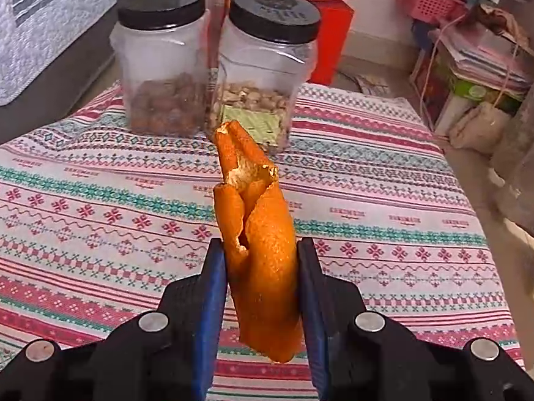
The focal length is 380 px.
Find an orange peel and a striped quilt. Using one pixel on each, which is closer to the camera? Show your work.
Orange peel: pixel (254, 218), depth: about 10.9 cm
Striped quilt: pixel (63, 235), depth: about 30.5 cm
Comparison: 10.9 < 30.5
Closer to the camera: orange peel
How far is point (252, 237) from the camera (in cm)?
10.6
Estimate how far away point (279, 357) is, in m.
0.108
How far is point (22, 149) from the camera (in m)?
0.382
